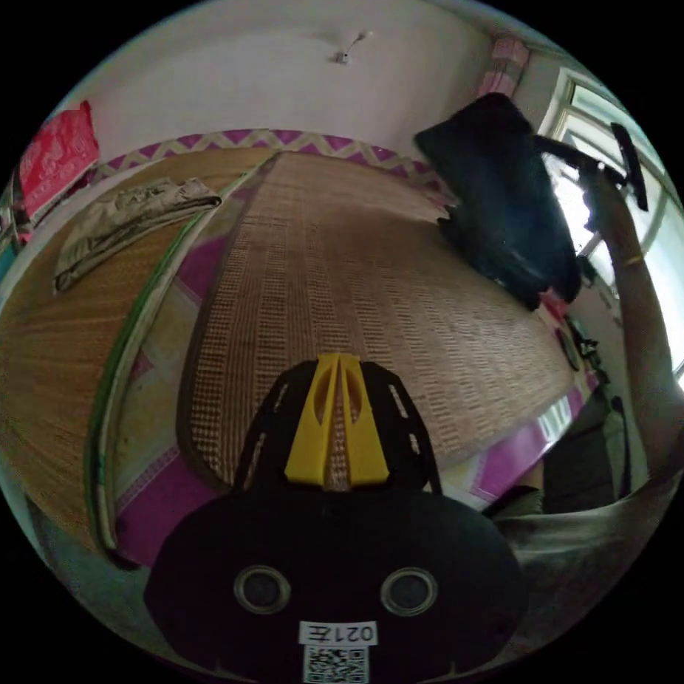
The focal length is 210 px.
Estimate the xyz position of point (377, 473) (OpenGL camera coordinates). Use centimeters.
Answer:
(1.2, -4.3, -6.0)

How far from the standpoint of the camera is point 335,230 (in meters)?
0.439

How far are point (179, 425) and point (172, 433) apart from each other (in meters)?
0.021

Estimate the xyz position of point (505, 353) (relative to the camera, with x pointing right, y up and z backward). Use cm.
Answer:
(33.5, -1.9, -35.3)

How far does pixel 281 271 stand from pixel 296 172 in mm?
754

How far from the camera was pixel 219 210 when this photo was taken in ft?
1.348

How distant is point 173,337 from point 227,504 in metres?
0.249

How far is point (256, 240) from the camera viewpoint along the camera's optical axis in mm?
344

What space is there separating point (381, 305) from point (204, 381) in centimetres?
26.3

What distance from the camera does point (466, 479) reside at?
19.7cm

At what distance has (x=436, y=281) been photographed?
0.423 m

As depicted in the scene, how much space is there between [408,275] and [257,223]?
13.08 inches

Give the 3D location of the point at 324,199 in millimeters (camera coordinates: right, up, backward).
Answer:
(-53, 437, -558)

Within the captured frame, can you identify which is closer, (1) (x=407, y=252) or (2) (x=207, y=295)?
(2) (x=207, y=295)

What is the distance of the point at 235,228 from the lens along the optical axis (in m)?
0.362

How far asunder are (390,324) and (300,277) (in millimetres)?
154

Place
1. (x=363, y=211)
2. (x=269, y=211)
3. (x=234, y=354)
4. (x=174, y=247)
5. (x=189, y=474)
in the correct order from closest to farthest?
(x=189, y=474)
(x=234, y=354)
(x=174, y=247)
(x=269, y=211)
(x=363, y=211)

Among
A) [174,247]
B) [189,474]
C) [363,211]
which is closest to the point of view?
[189,474]

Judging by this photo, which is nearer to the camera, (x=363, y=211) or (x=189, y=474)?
(x=189, y=474)

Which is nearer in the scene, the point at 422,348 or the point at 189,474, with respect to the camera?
the point at 189,474

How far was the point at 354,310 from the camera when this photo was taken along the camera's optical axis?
29.9cm

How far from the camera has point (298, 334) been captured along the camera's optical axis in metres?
0.250

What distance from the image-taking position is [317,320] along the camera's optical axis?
27.0 cm
